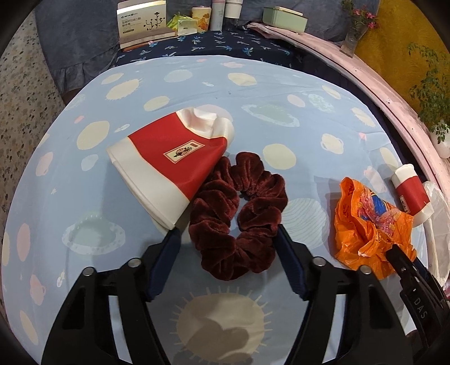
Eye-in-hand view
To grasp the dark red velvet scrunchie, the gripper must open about 5.6 cm.
